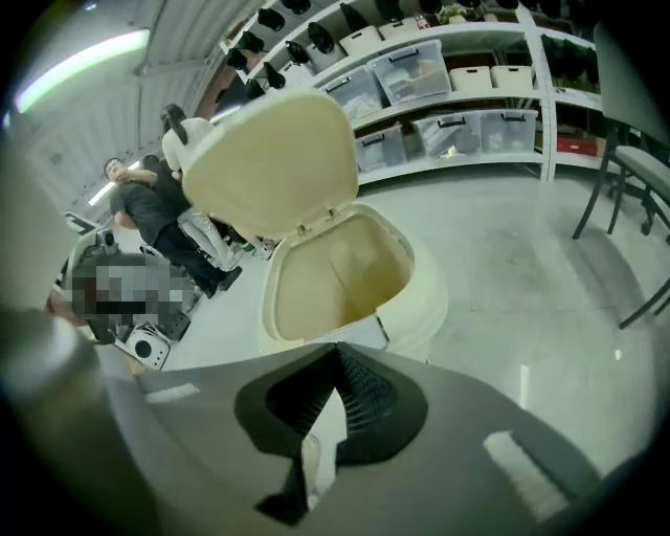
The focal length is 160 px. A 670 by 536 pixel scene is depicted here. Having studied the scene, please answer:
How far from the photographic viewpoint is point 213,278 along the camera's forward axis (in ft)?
3.90

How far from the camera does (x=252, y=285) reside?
114.0cm

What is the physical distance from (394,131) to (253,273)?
1529mm

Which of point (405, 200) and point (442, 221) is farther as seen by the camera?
point (405, 200)

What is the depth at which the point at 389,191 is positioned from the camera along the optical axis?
3.999 feet

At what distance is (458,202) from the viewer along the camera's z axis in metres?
0.78

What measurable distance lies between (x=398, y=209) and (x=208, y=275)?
5.235 feet

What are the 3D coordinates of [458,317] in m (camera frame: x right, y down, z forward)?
(0.396, 0.167, 0.432)

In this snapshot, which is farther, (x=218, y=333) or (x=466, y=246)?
(x=218, y=333)

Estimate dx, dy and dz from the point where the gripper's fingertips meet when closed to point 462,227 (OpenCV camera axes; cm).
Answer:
(62.6, -24.7, 54.7)

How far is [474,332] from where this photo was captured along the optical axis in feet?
1.24

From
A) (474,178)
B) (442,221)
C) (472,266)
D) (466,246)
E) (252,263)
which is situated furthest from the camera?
(252,263)

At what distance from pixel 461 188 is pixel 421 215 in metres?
0.40

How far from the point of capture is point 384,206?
108.3 centimetres

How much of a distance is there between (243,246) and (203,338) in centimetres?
109.5

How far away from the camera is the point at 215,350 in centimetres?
81.8

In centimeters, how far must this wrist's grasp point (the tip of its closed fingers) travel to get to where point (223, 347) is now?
109.3

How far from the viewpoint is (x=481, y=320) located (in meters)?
0.39

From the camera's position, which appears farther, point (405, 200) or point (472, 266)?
point (405, 200)

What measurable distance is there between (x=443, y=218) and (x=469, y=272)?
38.6cm

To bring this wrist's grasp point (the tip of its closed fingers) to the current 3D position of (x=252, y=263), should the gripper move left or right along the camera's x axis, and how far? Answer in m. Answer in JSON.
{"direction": "left", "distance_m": 0.812}

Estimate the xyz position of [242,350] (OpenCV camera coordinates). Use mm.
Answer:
(-519, 457, 731)

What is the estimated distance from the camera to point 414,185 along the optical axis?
1.12m

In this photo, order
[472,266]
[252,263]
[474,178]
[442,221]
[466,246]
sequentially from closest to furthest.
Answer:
[472,266]
[466,246]
[442,221]
[474,178]
[252,263]

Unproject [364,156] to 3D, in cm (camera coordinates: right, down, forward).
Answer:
(21.4, -85.9, 107.8)

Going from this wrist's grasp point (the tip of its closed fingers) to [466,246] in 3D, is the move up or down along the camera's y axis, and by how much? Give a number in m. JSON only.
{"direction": "up", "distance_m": 0.142}

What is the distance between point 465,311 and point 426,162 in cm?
100.4
